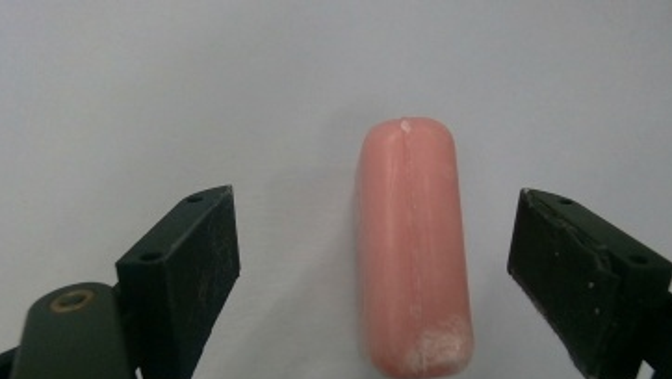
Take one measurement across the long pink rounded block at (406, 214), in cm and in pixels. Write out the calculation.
True size ≈ 7.6 cm
Edges: (398, 120), (421, 377)
Apparent size = √((421 - 398)² + (377 - 120)²) = 258 px
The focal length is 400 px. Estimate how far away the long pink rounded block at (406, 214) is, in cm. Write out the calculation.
Distance from the camera = focal length × true size / apparent size = 400 × 7.6 / 258 = 11.8 cm
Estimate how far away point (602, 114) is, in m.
0.189
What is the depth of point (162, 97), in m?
0.183
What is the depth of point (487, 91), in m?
0.189
